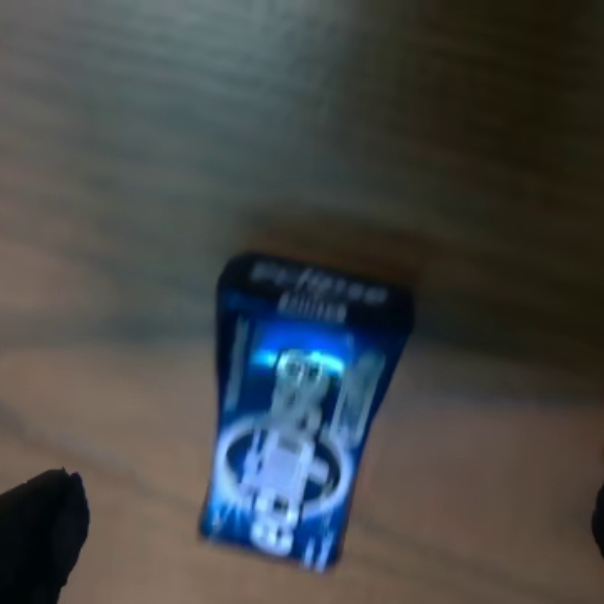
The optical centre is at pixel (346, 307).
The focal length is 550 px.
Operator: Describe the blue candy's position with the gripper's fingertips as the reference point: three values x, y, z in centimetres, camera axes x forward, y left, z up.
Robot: (1.4, 1.0, 0.9)
